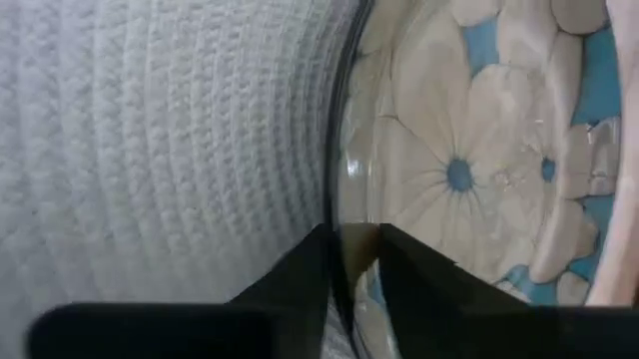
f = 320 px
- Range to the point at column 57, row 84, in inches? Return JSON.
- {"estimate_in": 3}
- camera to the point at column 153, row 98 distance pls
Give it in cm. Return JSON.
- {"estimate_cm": 8}
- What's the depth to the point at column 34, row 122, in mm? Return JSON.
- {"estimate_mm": 68}
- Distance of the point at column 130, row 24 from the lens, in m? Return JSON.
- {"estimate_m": 0.08}
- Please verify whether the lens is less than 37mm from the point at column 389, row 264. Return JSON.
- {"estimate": false}
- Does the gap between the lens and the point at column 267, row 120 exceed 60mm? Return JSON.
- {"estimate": true}
